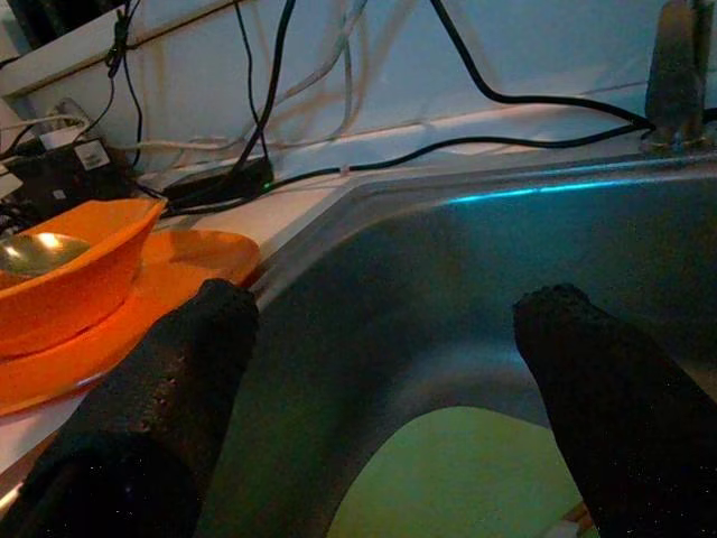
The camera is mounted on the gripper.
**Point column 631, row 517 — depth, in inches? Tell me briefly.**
The camera sees point column 631, row 517 at a depth of 2.6 inches.

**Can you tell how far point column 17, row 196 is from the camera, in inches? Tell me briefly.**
The distance from the camera to point column 17, row 196 is 24.1 inches.

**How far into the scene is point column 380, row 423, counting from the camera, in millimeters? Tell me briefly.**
Point column 380, row 423 has a depth from the camera of 362 millimeters.

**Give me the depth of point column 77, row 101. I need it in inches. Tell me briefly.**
In this image, the depth of point column 77, row 101 is roughly 26.1 inches.

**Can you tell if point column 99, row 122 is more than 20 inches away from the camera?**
yes

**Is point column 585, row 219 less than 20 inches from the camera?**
yes

